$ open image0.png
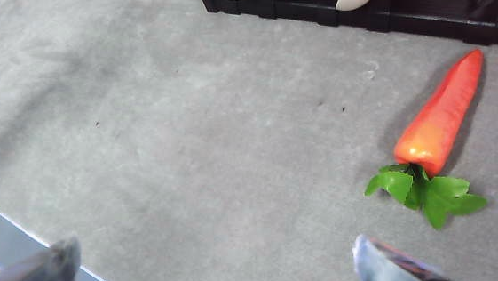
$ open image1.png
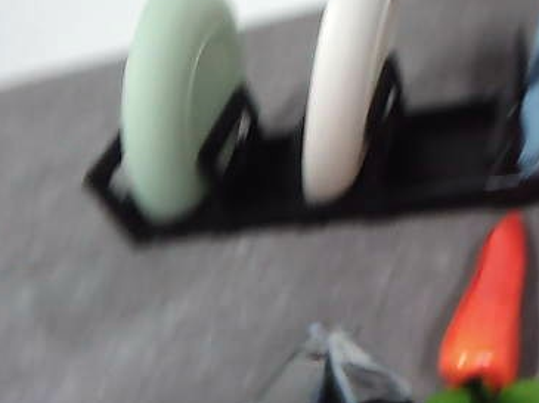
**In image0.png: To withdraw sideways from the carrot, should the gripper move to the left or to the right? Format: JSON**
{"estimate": "left"}

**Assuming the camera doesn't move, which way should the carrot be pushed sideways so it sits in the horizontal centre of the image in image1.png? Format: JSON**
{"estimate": "left"}

